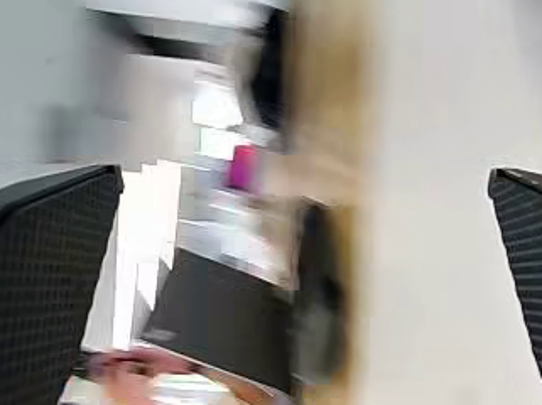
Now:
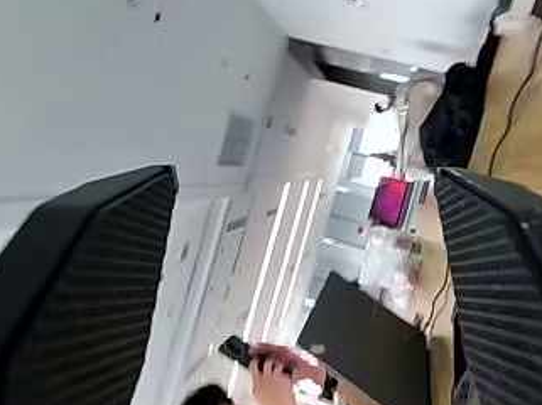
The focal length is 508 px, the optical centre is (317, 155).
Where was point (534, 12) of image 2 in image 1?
out of view
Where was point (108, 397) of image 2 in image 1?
on the gripper
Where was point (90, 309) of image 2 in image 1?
on the gripper
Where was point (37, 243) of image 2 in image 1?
on the gripper
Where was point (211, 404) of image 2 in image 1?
out of view
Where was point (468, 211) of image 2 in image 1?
on the gripper
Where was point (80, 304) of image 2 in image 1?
on the gripper
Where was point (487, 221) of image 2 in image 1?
on the gripper
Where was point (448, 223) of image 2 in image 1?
on the gripper
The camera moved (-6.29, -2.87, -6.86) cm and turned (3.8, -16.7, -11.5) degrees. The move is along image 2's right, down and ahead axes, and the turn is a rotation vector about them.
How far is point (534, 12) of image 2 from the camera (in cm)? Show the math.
Match in image 1: out of view, so can't triangulate
Depth by eye: about 71.5 cm
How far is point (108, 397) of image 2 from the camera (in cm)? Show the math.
Match in image 1: it moves with the camera, so can't triangulate
Depth by eye: about 7.5 cm
